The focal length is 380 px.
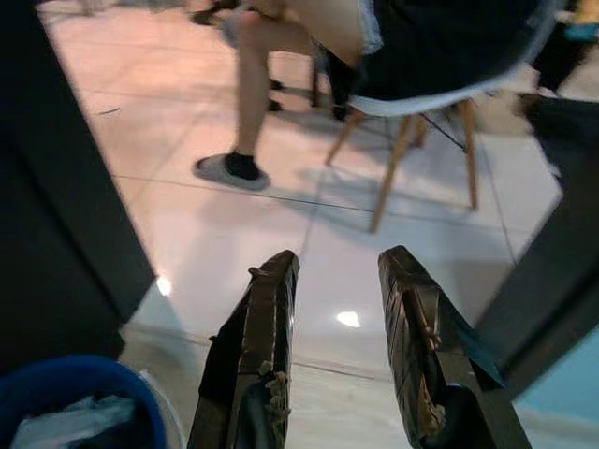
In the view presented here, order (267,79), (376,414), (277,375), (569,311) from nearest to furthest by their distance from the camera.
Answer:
1. (277,375)
2. (569,311)
3. (376,414)
4. (267,79)

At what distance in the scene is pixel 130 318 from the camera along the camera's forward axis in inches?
33.31

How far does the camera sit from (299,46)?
90.2 cm

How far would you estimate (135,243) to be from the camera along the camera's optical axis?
2.695 feet

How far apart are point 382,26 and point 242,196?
0.60 metres

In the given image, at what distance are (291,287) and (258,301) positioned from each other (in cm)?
1.3

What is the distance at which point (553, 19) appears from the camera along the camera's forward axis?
2.519 feet

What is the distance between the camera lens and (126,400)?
542 millimetres

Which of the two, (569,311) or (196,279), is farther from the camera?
(196,279)

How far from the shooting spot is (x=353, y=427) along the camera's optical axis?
0.69 m

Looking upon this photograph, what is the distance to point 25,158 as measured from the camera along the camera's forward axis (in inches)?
20.65

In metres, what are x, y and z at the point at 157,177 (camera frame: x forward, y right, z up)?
(1.169, -0.441, 0.130)

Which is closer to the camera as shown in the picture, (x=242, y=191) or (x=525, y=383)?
(x=525, y=383)

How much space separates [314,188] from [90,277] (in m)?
0.66

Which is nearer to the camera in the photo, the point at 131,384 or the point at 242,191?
the point at 131,384

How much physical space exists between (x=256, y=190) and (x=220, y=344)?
1090 millimetres

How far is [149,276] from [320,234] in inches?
17.51

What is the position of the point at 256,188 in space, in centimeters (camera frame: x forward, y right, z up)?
(114.8, -13.2, 9.4)

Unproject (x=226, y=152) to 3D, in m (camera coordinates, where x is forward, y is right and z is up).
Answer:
(1.264, -0.245, 0.222)

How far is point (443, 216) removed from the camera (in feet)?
3.56

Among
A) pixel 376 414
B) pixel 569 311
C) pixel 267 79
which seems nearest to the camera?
pixel 569 311

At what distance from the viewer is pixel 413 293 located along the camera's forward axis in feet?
0.25

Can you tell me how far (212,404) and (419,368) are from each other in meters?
0.04
